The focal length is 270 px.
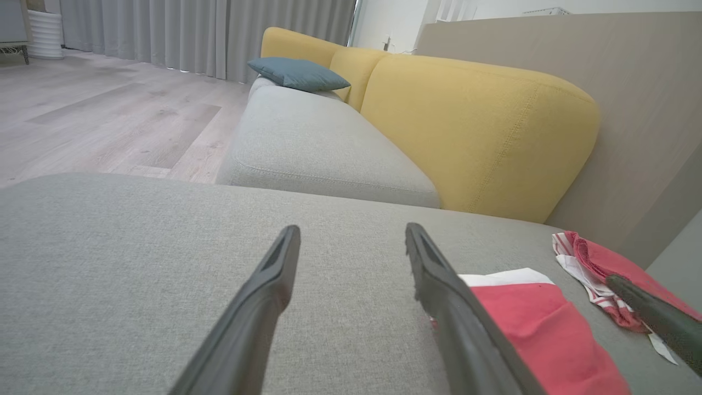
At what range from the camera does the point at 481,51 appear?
3.791ft

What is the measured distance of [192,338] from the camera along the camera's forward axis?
190 millimetres

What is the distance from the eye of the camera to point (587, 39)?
2.436ft

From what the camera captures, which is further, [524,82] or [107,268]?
[524,82]

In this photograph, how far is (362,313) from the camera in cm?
24.4

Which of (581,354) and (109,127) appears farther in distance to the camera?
(109,127)

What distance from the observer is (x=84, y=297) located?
0.641ft

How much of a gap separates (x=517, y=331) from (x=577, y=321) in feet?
0.176

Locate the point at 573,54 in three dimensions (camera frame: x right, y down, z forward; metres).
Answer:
(0.674, -0.471, 0.778)

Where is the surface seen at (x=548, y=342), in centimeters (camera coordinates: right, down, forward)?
(15.8, 10.7, 20.9)

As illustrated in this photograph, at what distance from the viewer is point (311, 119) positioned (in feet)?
2.939

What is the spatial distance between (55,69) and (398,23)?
2.664 meters

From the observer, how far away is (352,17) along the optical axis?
3213mm

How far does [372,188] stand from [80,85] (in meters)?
2.323

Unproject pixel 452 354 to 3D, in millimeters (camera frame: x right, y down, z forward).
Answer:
(25, 36, 65)

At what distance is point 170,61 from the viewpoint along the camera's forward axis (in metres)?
2.978

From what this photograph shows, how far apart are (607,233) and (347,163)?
2.247 feet

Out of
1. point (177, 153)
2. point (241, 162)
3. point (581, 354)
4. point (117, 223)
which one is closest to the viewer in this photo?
point (581, 354)

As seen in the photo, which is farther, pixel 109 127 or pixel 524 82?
pixel 109 127

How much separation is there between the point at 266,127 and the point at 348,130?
28.4 cm

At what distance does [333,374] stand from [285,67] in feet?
5.612

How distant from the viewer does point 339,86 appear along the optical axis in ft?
5.649

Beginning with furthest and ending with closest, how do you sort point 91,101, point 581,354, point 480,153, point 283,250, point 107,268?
point 91,101 → point 480,153 → point 107,268 → point 581,354 → point 283,250
